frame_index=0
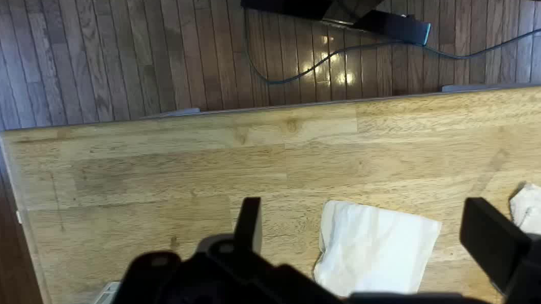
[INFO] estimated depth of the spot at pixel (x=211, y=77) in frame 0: 1377mm
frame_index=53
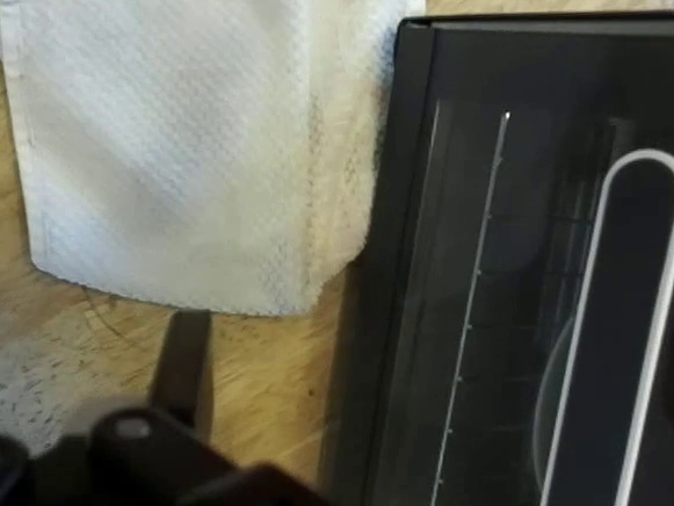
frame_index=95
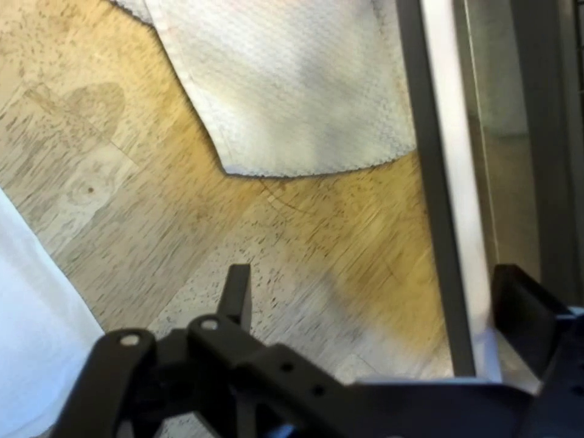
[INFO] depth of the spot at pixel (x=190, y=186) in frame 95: 263mm
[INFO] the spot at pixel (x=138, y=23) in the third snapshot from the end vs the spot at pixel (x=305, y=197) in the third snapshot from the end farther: the spot at pixel (x=138, y=23) in the third snapshot from the end
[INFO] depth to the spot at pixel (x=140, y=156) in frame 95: 250mm
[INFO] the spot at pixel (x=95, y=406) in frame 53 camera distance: 400mm
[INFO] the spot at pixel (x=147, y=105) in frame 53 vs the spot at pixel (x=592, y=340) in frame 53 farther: the spot at pixel (x=147, y=105) in frame 53
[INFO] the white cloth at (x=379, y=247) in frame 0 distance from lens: 509mm
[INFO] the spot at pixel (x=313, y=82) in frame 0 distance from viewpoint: 1372mm
